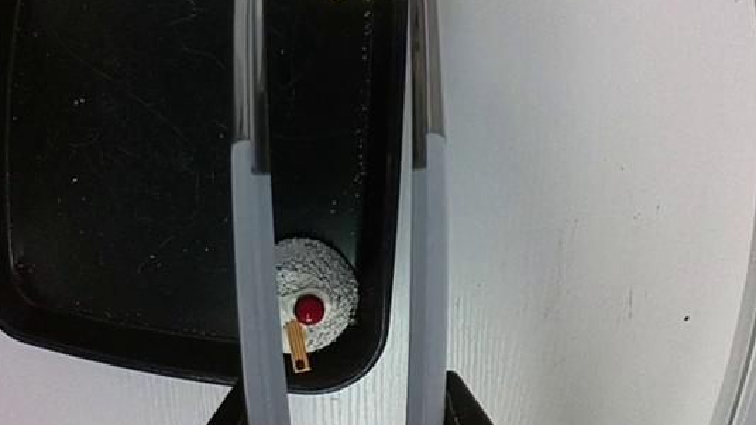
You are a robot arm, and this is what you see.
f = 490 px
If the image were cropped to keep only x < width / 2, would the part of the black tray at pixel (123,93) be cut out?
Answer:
no
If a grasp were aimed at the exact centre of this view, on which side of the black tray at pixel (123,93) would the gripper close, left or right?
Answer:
right
